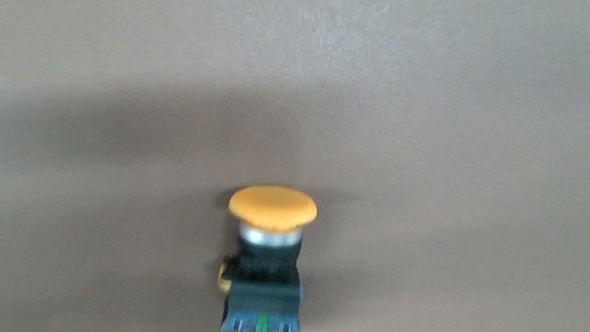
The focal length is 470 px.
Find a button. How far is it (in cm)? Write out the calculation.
Position in the image: (267, 278)
Edges: (221, 266), (300, 278)
Size in pixels = sqrt((300 - 221)^2 + (278 - 266)^2) = 80 px
Physical size: about 4.0 cm
Depth = focal length * physical size / size in pixels = 470 * 4.0 / 80 = 23.5 cm
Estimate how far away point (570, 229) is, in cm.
24.2
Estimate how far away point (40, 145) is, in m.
0.217
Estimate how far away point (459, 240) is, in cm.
24.1
